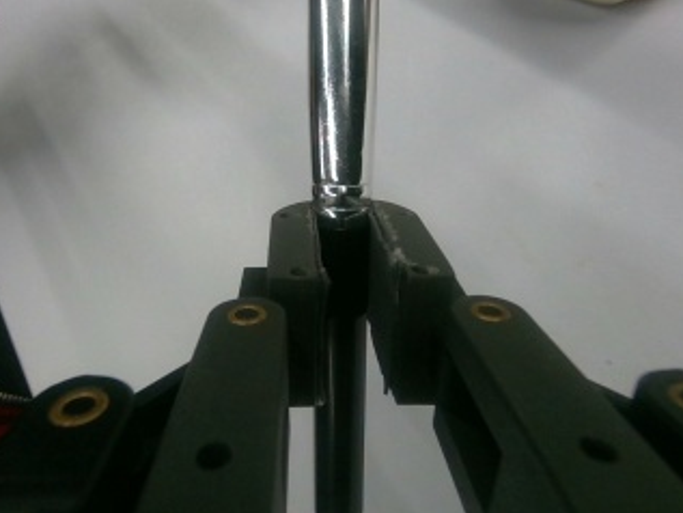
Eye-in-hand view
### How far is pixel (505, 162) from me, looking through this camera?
179 mm

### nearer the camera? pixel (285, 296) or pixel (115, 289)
pixel (285, 296)

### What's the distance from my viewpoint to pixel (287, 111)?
224 mm

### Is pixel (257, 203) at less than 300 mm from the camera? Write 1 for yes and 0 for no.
1

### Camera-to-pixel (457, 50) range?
204 mm

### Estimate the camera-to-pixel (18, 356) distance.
223 mm

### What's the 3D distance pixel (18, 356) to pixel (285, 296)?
220 mm

